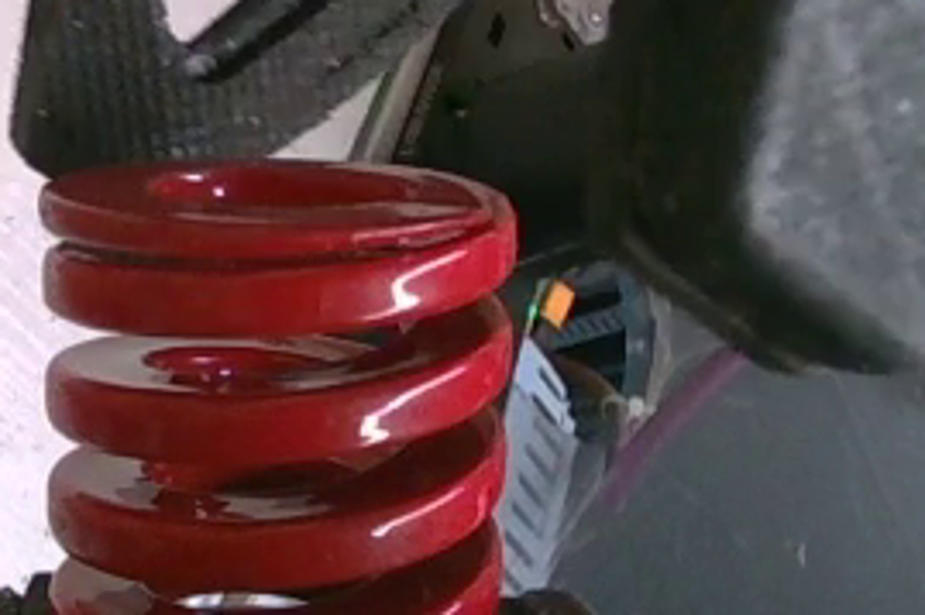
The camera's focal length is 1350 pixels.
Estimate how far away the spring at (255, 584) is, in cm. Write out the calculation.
Physical size ≈ 2.9 cm
Edges: (53, 584), (500, 584)
Size in the image = 500 - 53 = 447 px
Depth = focal length × physical size / size in the image = 1350 × 2.9 / 447 = 8.8 cm
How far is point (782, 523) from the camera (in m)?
0.59
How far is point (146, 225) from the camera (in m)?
0.08
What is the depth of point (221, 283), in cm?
7.8
